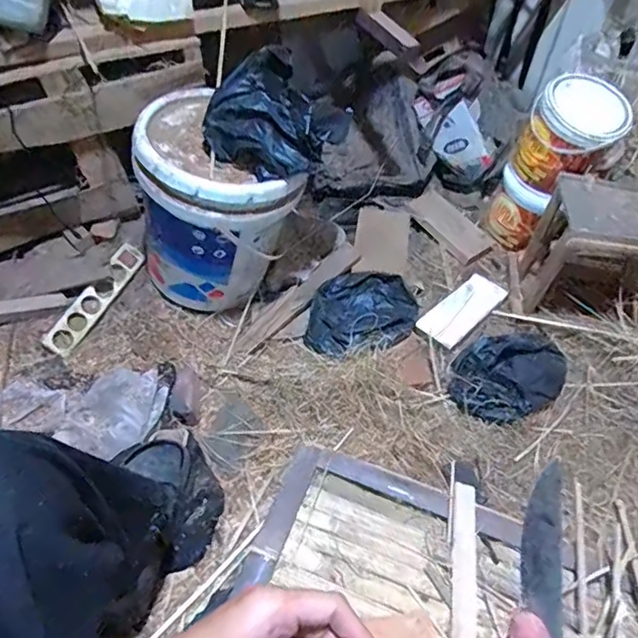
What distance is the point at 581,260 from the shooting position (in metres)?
1.234

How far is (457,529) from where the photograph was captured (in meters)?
0.542

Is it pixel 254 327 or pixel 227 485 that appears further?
pixel 254 327

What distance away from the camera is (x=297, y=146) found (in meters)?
0.913

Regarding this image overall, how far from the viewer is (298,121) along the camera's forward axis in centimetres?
90.1

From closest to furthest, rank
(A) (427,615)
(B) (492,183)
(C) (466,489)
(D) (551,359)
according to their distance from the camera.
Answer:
1. (A) (427,615)
2. (C) (466,489)
3. (D) (551,359)
4. (B) (492,183)

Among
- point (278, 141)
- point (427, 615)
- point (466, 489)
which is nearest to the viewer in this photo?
point (427, 615)

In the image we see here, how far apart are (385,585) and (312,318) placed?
680 mm

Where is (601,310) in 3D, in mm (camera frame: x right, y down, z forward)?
(628, -18, 1215)

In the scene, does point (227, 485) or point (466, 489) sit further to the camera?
point (227, 485)

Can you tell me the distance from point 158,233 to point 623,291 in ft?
3.119

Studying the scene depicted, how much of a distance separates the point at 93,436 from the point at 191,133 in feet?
1.820

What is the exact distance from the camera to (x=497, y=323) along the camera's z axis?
1.175 metres

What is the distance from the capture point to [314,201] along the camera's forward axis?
135.1 cm

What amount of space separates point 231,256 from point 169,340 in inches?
8.91

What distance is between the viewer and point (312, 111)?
0.886 meters

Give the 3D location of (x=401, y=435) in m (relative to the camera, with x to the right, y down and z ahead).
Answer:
(0.146, 0.207, 0.968)

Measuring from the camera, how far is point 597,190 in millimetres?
1077

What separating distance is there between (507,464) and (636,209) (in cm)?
55.2

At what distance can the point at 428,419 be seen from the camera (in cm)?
101.9

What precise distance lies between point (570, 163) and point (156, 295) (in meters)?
0.917

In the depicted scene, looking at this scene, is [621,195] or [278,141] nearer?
[278,141]

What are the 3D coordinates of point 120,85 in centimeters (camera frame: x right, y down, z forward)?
(-35.0, -41.1, 96.2)
